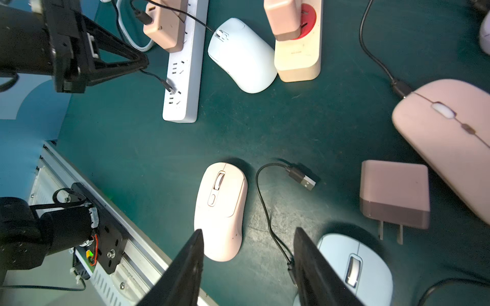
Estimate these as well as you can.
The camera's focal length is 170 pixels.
1. What's the range from the camera to the pale blue mouse at x=352, y=267? (in inches)
5.5
2. Which object, the pink charger or the thin lead, has more distance to the camera?
thin lead
3. What's the grasp width for the pink mouse at x=220, y=209? (in inches)
2.3
4. What distance is the pink mouse at x=220, y=209 from the camera at? (in inches)
7.5
